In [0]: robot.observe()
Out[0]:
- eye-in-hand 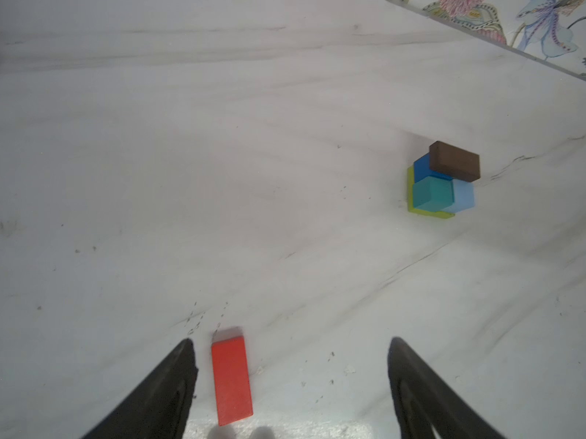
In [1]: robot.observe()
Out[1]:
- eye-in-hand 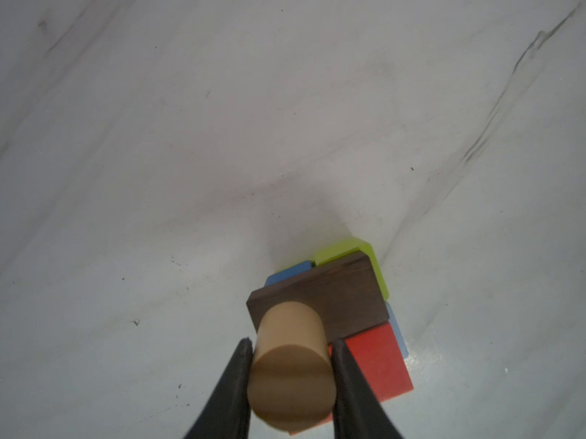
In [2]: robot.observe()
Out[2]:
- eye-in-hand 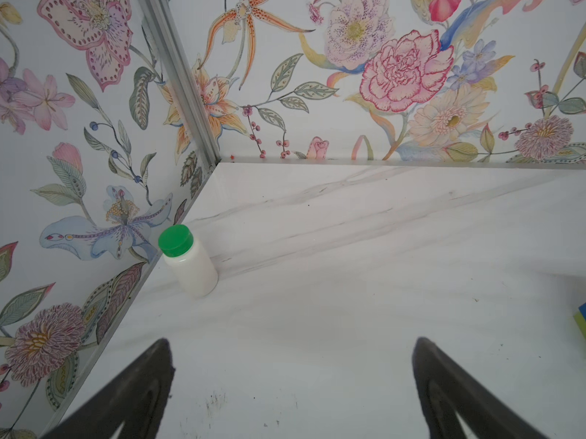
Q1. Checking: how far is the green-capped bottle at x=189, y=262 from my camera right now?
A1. 322 mm

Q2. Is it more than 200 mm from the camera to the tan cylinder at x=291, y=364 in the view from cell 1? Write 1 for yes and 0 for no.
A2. 0

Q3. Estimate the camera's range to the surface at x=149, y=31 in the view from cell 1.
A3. 165 mm

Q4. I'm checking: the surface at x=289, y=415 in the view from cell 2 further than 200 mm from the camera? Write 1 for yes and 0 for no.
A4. 1

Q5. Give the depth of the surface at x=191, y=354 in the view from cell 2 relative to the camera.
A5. 324 mm

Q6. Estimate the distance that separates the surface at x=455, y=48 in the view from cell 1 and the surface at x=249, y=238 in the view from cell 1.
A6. 184 mm

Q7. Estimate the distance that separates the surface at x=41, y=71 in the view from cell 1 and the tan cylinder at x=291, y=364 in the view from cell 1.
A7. 240 mm

